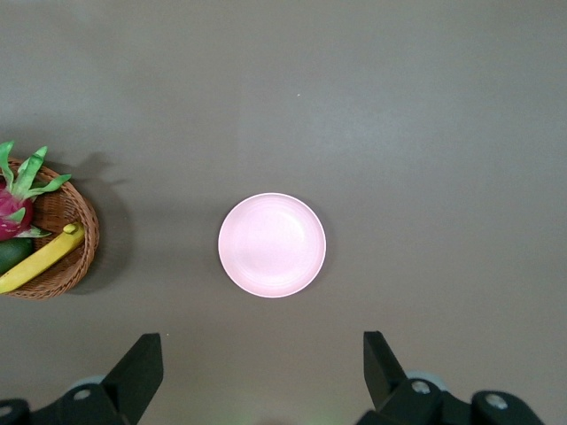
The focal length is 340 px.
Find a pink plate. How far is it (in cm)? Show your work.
Position in the image: (272, 245)
Endpoints: (219, 245), (325, 245)
Size in pixels = 325 - 219 = 106 px
Physical size: about 19.6 cm
Depth = focal length * physical size / size in pixels = 340 * 19.6 / 106 = 62.9 cm
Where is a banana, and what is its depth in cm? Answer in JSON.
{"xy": [72, 236], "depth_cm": 59.6}
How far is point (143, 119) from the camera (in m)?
0.625
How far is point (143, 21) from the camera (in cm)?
60.0
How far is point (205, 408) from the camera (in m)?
0.708
